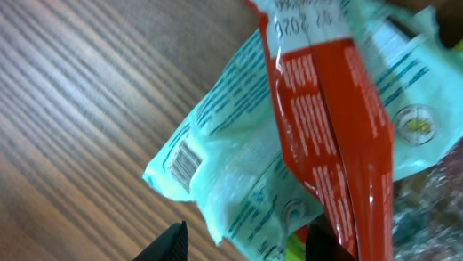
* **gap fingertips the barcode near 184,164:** 37 millimetres
